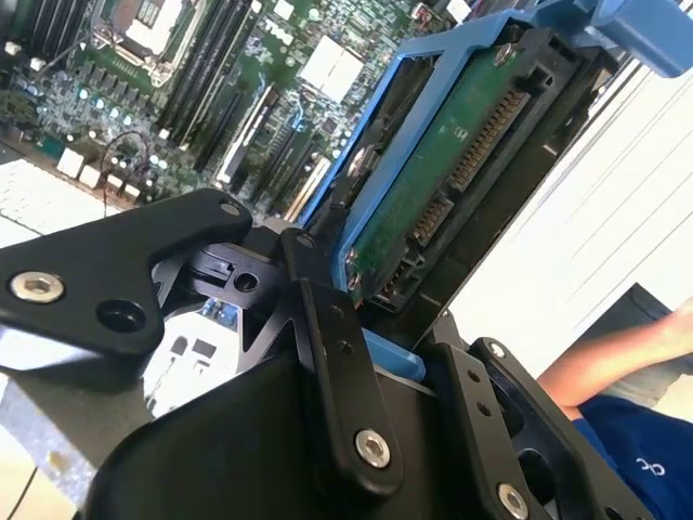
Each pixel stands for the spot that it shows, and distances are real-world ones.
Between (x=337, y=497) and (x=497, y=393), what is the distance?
6.6 cm

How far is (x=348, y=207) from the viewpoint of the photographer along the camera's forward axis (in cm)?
15.0

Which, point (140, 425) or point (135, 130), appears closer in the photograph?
point (140, 425)

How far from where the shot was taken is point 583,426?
31.56 inches

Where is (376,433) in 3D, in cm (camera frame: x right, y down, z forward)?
(0.5, 2.8, 6.9)

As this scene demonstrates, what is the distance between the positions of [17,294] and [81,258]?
1.3 centimetres

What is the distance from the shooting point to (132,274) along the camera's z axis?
0.252 ft

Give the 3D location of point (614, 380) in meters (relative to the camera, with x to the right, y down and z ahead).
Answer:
(0.480, 0.219, 0.756)

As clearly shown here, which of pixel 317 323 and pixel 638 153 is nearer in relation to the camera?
pixel 317 323

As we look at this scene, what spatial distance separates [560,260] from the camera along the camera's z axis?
521mm

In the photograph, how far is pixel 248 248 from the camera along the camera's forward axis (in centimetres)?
11.2

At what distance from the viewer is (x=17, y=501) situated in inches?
23.45

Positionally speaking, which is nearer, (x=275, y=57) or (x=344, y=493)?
(x=344, y=493)

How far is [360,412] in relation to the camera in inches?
2.80

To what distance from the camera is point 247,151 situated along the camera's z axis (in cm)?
42.4

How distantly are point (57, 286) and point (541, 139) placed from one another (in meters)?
0.103

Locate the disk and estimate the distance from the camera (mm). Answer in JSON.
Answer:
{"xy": [455, 142], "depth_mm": 111}

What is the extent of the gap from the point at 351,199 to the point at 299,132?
0.290 m
